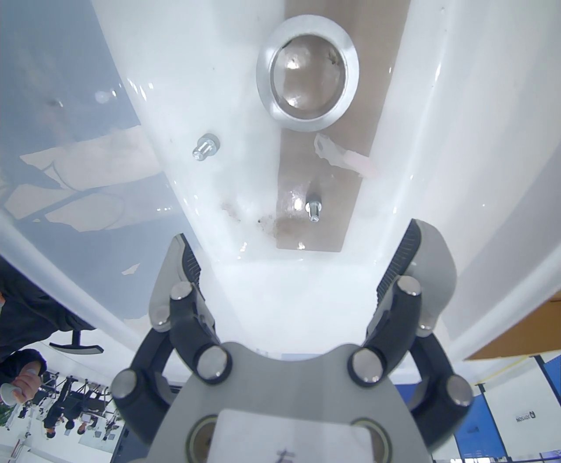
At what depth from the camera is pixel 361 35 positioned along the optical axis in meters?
0.099

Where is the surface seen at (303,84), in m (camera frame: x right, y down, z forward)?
(0.009, -0.073, 0.112)

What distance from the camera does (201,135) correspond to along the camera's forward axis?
13.2cm

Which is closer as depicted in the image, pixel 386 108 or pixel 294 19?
pixel 294 19

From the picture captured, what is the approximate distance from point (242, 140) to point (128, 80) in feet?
0.233

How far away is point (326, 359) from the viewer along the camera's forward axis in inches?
2.37

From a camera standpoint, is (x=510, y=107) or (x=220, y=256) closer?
(x=510, y=107)

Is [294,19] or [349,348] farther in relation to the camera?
[294,19]

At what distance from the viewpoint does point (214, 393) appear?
0.173 feet

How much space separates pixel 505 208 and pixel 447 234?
0.149ft

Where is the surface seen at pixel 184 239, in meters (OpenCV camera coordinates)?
(-0.054, 0.010, 0.109)

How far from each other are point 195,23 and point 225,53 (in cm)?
1.9

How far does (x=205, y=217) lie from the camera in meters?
0.177

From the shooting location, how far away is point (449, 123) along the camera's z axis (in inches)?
4.90

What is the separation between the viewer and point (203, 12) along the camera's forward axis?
93 mm

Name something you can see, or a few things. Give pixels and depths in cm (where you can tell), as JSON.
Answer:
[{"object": "clear plastic tray", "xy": [438, 131]}, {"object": "small silver stud", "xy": [313, 209], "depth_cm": 16.0}, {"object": "brown card strip", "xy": [385, 66], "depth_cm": 10.7}, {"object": "polished silver metal ring", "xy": [307, 72]}]

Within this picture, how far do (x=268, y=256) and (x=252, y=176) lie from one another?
89mm

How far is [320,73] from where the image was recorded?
109 millimetres
